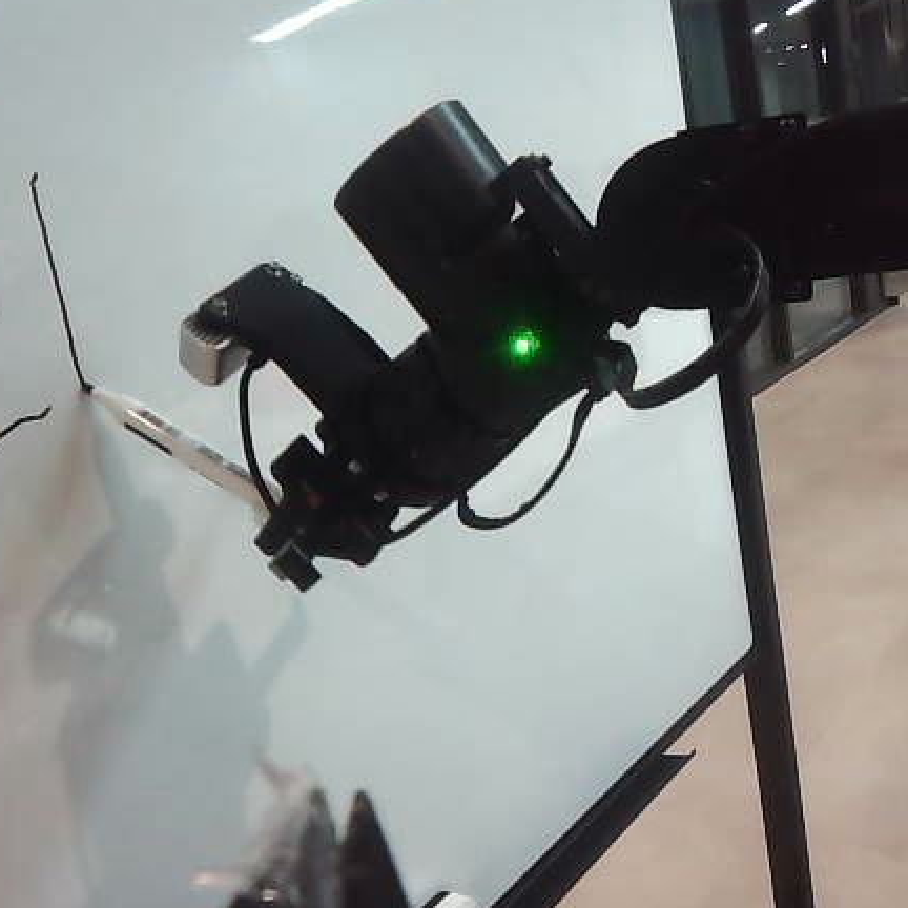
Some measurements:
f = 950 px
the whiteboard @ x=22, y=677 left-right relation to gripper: left
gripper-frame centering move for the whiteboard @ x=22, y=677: left by 0.190 meters, down by 0.246 meters
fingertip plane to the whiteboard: 0.286 meters
